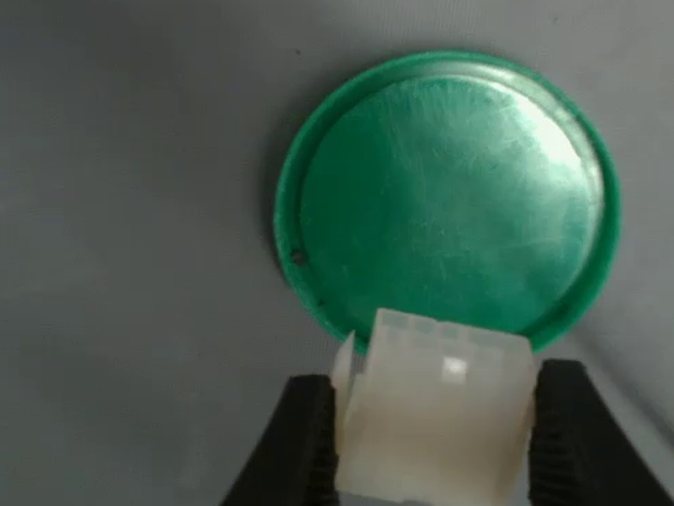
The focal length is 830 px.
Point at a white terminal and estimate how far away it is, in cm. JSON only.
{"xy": [432, 426], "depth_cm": 11.7}
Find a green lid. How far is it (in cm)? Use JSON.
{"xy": [450, 200], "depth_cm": 21.4}
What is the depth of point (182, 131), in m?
0.210
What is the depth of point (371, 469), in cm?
11.9
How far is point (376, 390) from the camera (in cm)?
11.7
